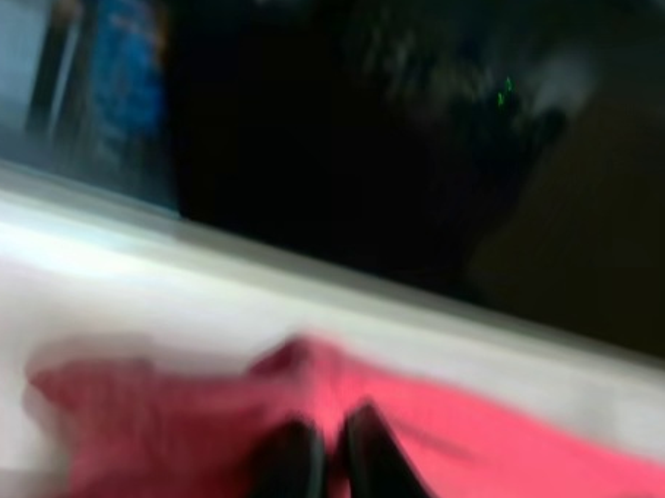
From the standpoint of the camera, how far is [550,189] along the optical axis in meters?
1.019

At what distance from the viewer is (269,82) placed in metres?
0.896

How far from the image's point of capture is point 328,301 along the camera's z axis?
0.517m

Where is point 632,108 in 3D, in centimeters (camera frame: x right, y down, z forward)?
(74.2, -34.8, 116.3)

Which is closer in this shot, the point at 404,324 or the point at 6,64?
the point at 404,324

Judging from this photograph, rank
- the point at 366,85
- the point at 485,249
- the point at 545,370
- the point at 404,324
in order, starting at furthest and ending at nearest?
1. the point at 366,85
2. the point at 485,249
3. the point at 545,370
4. the point at 404,324

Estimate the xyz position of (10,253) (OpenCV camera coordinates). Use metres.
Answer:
(-0.307, 0.004, 0.452)

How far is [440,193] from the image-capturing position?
927 millimetres

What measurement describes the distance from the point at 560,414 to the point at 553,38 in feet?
2.813

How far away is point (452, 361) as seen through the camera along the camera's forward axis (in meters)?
0.596

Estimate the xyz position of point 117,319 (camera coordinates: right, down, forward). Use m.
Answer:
(-0.223, 0.073, 0.492)

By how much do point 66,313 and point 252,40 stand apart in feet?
2.132

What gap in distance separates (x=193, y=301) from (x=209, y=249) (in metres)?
0.058

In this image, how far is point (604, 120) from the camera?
1.132 m

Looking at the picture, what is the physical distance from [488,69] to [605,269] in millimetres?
512

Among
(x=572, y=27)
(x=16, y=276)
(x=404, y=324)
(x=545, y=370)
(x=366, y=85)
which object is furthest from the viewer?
(x=572, y=27)

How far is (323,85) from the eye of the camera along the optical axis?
0.938m

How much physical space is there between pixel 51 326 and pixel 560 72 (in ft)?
3.832

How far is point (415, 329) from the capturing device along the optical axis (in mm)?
554

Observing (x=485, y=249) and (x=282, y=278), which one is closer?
(x=282, y=278)

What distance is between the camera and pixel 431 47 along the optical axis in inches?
41.03

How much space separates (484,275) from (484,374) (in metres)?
0.273

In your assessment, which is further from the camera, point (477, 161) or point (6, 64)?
point (477, 161)
